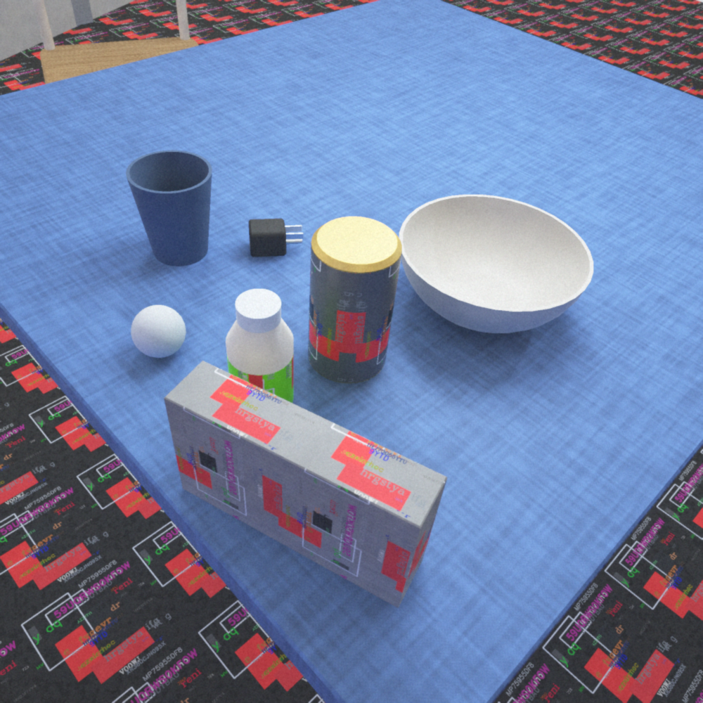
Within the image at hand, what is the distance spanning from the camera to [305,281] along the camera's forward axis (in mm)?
622

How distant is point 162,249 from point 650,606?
46.24 inches

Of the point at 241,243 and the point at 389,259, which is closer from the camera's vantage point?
the point at 389,259

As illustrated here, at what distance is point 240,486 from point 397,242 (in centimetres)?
20.2

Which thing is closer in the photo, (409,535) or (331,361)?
(409,535)

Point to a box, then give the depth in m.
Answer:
(304, 480), 0.363 m

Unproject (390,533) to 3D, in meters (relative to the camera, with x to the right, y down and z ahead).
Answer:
(0.021, 0.099, 0.353)

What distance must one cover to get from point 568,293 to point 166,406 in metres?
0.37

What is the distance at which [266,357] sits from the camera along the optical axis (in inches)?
17.19

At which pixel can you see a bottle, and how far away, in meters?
(261, 344), 0.433 meters

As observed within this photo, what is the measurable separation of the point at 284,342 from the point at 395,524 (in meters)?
0.15

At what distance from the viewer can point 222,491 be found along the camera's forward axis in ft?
1.39

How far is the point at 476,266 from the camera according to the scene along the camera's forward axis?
0.65 metres

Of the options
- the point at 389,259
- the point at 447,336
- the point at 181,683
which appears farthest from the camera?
the point at 181,683

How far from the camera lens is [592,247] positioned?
0.69 m

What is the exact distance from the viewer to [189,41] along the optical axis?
1.94 metres

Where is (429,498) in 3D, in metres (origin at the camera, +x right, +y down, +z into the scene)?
(0.041, 0.079, 0.347)

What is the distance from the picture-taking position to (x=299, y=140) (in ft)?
2.68

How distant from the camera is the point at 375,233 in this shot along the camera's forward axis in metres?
0.47
